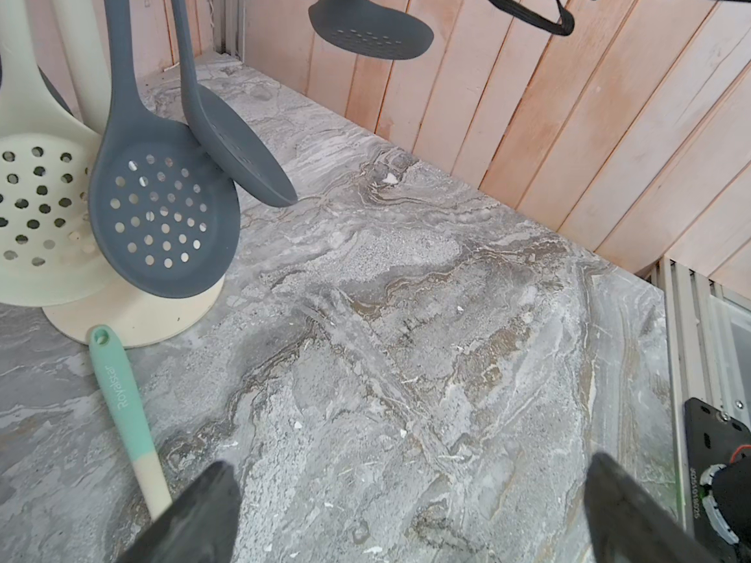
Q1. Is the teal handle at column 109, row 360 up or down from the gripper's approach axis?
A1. Down.

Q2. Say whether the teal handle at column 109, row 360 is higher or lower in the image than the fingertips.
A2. Higher.

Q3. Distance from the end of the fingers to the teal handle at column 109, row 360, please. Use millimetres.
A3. 315 millimetres.

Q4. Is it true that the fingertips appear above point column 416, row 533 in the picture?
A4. Yes.

